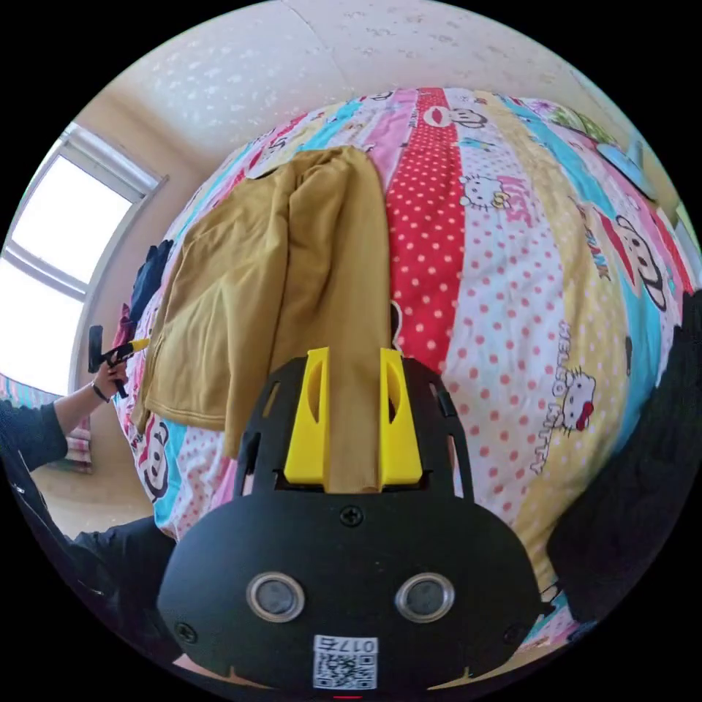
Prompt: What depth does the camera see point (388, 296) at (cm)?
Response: Approximately 19.5 cm

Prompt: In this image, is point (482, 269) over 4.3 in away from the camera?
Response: Yep

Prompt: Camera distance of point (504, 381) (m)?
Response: Approximately 0.145 m

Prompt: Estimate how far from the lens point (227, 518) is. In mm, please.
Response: Approximately 41 mm

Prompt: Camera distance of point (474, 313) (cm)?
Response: Approximately 16.6 cm

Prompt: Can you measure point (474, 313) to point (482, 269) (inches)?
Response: Approximately 2.0 in

